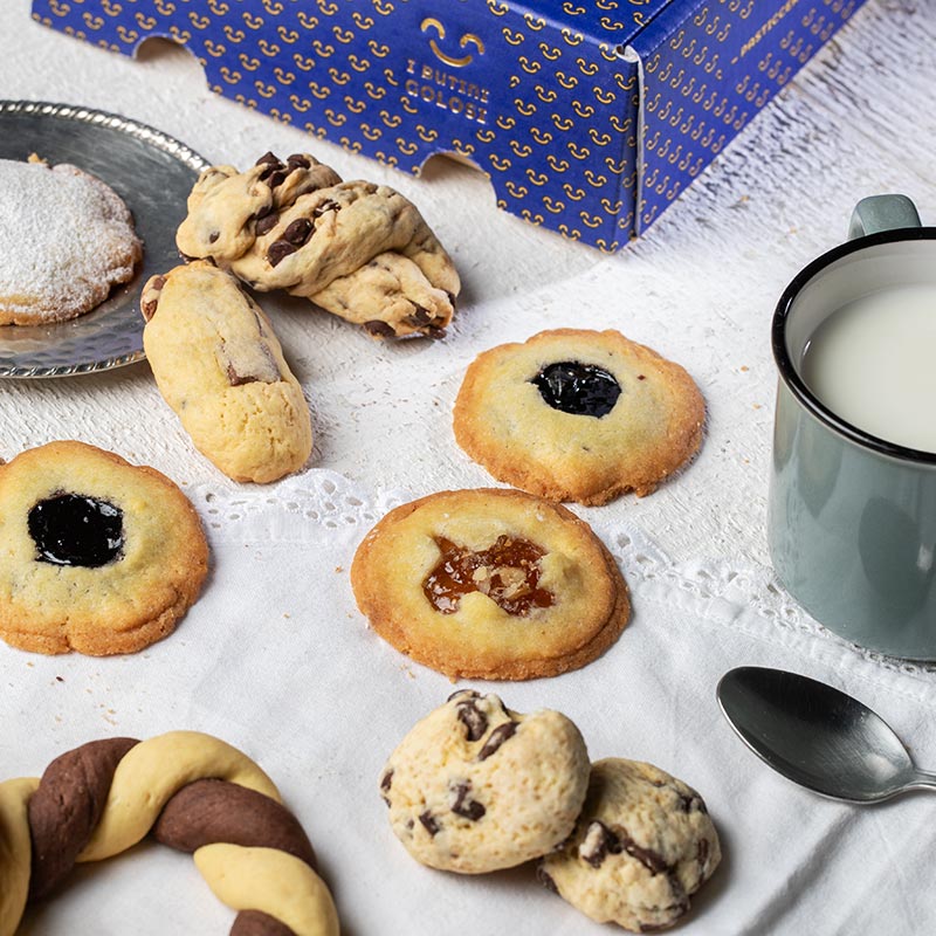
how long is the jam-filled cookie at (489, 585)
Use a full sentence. From one end to the other, the jam-filled cookie at (489, 585) is roughly 0.076 m.
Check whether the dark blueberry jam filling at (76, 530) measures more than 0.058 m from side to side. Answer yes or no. no
